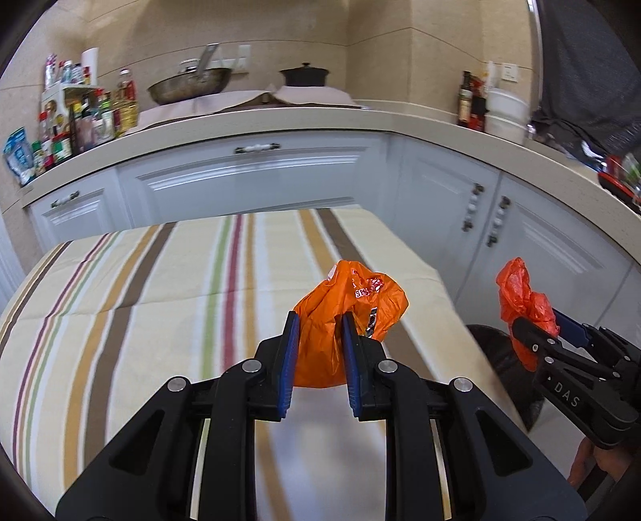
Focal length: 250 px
### How far does the point at (310, 355) lie from the point of view of this shot? Measure in cm. Round it.
11

### How far does the point at (285, 66) lie from the point of view of this shot? Measure in cm. Round it.
89

### How far does the point at (302, 414) lie from the point of view of this shot? Measure in cm. Round it.
15

### How far does the point at (329, 376) lie from the point of view of this shot? Measure in cm. Round it.
11

